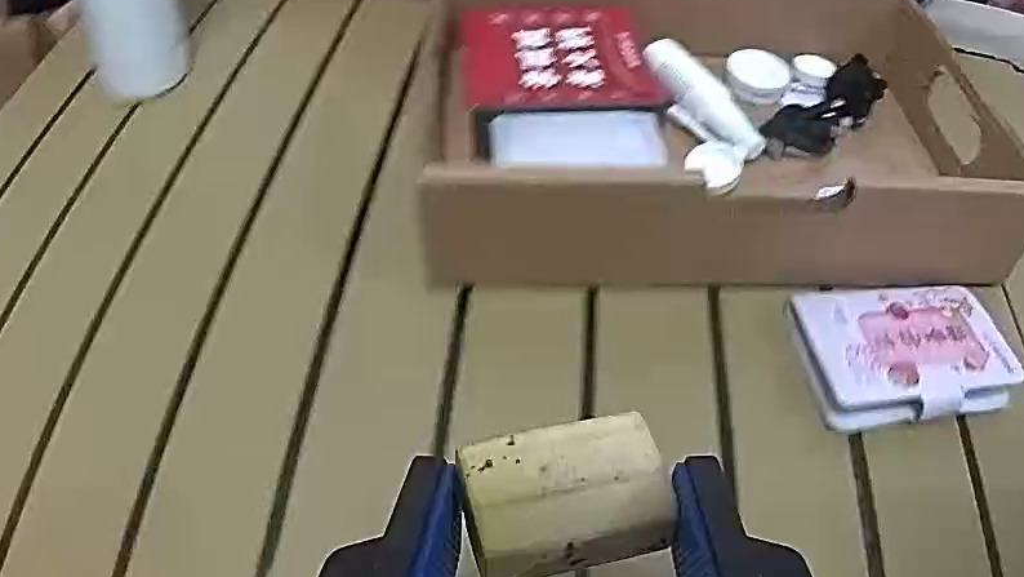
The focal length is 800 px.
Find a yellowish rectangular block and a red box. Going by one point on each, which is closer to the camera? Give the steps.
Yellowish rectangular block: pixel (565, 497), depth ≈ 11.7 cm
Red box: pixel (556, 58), depth ≈ 44.4 cm
Depths: 11.7 < 44.4
Closer to the camera: yellowish rectangular block
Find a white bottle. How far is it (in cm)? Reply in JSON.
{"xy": [704, 94], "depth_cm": 44.5}
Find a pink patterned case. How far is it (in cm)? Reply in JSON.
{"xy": [911, 349], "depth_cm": 33.7}
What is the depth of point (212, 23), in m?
0.521
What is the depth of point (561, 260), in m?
0.358
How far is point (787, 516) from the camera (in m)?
0.301
